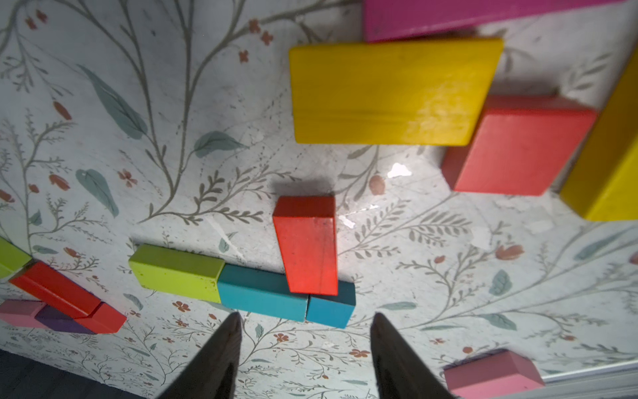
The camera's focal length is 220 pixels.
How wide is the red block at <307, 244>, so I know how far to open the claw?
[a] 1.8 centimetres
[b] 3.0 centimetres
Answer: b
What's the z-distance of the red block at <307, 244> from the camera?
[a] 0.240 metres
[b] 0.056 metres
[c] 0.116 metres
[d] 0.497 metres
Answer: c
